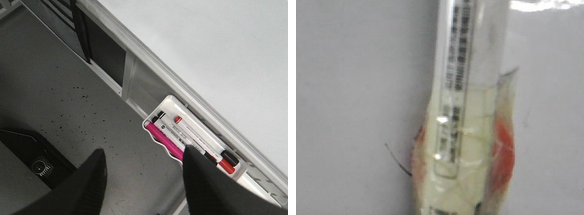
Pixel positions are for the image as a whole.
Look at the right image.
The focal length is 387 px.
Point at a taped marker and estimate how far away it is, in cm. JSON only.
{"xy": [457, 177], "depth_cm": 9.1}
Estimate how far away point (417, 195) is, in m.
0.10
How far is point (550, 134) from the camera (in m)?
0.12
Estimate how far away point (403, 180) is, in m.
0.12
